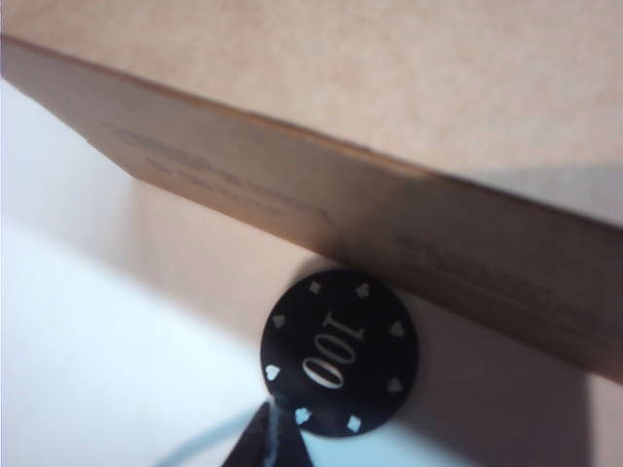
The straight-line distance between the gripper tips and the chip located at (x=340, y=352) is 2 centimeters.
